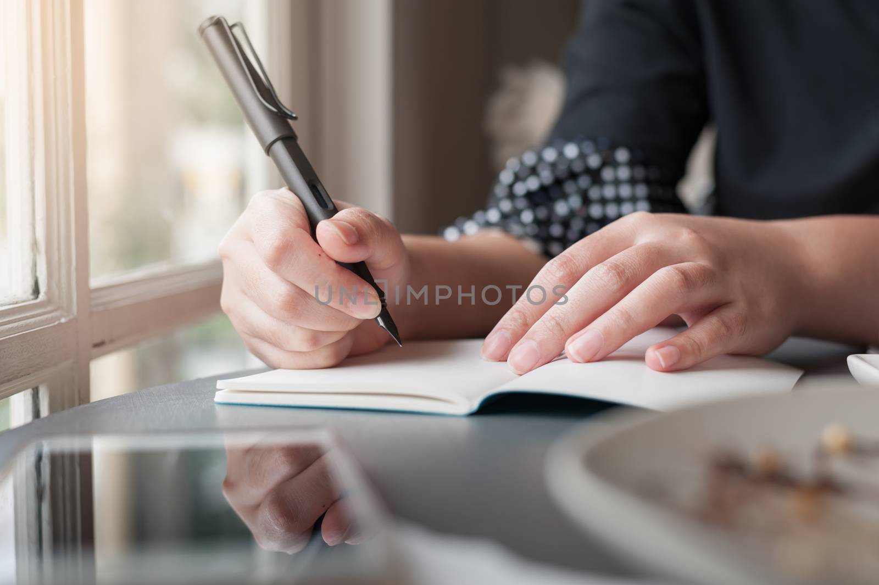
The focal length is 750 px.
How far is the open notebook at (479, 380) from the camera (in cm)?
35.5
